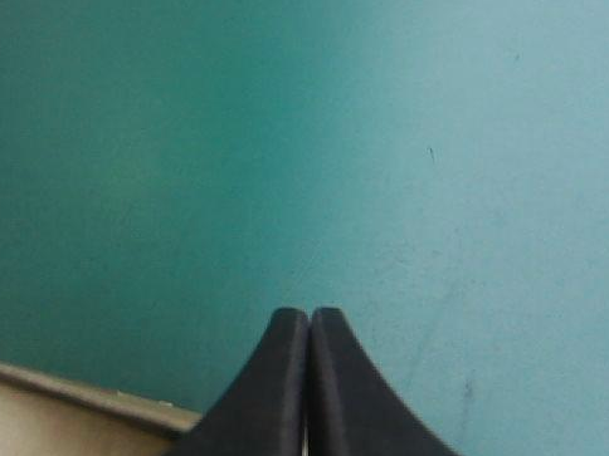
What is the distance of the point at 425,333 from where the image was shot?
356mm

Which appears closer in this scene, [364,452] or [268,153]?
[364,452]

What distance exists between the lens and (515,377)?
1.110ft

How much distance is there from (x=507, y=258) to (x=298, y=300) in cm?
12.5

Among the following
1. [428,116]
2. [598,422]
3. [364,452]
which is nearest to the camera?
[364,452]

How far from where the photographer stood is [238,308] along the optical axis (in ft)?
1.263

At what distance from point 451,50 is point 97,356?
0.307 metres

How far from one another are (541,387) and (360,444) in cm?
28.9

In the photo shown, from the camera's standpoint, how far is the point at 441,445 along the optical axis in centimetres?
7.8

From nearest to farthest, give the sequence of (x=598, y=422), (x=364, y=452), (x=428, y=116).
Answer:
(x=364, y=452) < (x=598, y=422) < (x=428, y=116)

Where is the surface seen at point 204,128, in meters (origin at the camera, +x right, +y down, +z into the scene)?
(-0.072, -0.071, 0.441)

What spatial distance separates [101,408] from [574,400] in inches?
10.25

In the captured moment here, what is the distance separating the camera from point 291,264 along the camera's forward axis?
38.9cm

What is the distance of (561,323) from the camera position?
344 millimetres

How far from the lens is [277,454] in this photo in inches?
2.90

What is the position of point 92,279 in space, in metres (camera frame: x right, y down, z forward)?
(-0.139, 0.034, 0.412)

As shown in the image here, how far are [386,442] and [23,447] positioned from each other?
360 mm

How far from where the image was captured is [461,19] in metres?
0.433

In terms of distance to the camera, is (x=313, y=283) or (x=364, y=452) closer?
(x=364, y=452)

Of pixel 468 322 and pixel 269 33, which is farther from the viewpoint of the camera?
pixel 269 33

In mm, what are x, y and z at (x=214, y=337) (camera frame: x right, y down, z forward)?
(-54, 66, 381)

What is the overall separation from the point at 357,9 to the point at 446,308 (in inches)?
9.18

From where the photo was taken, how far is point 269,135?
1.405ft
